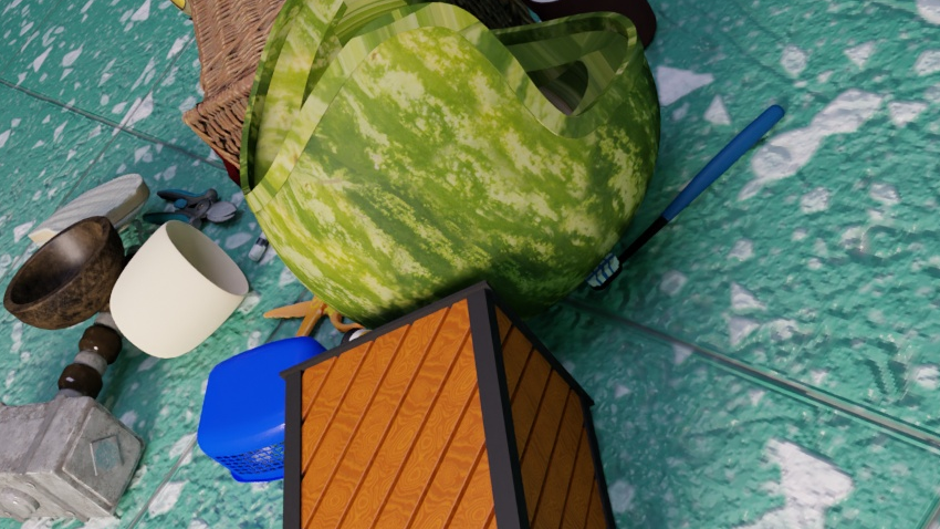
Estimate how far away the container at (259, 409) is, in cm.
76.3
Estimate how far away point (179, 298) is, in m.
0.854
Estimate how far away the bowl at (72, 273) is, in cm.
92.7
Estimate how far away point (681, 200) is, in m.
0.659
